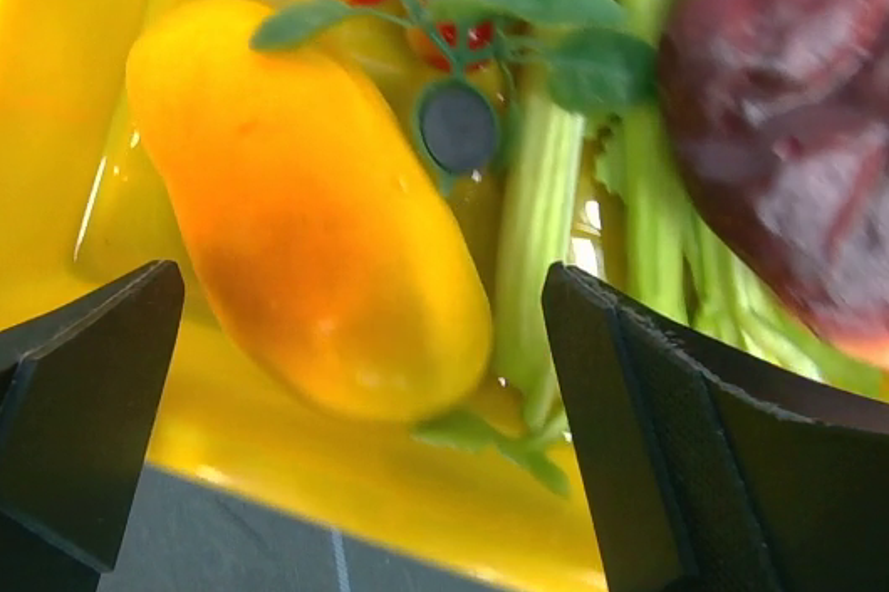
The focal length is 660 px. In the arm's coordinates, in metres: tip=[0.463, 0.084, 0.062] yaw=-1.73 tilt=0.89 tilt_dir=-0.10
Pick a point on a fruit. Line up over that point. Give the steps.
Fruit: pixel (329, 257)
Spot straight below the gripper: (359, 281)
Offset right in the picture ~ -0.005 m
Offset up in the picture ~ 0.006 m
Picture right, in the arm's axes = (cos(yaw), sin(yaw)) = (cos(-1.73), sin(-1.73)) = (-0.159, -0.987)
Picture up, in the arm's axes = (-sin(yaw), cos(yaw)) = (0.987, -0.159)
Move = offset right * picture right + offset up * picture up = -0.005 * (-0.159, -0.987) + 0.006 * (0.987, -0.159) = (0.007, 0.004) m
Target = tip + move = (0.463, 0.084) + (0.007, 0.004) = (0.470, 0.088) m
Length of the move = sqrt(0.007**2 + 0.004**2) = 0.008 m
Lined up already (within 0.02 m)? 0.008 < 0.02, so yes
